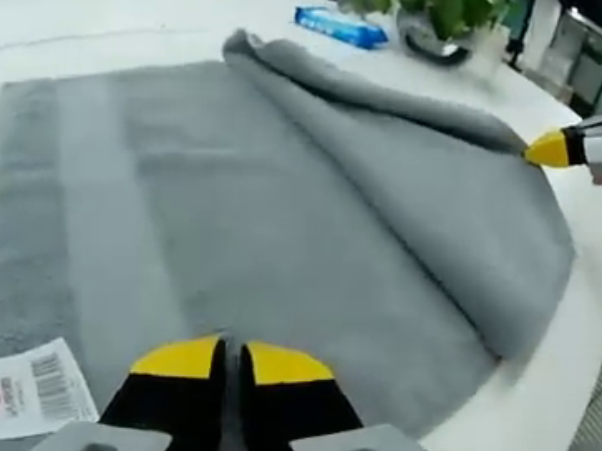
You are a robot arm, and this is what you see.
how far away is the grey towel at pixel column 176, row 209 from pixel column 403, row 373
[cm] Round it. -> 13cm
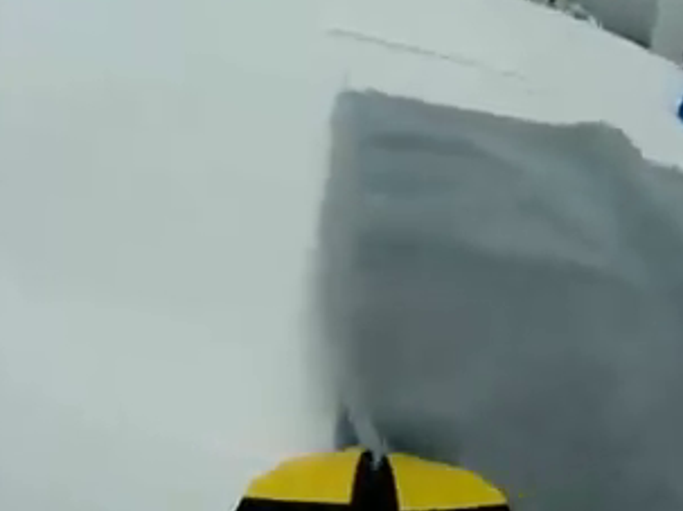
how far away is pixel column 183, row 28 from pixel column 39, row 250
[cm] Round it. -> 28cm
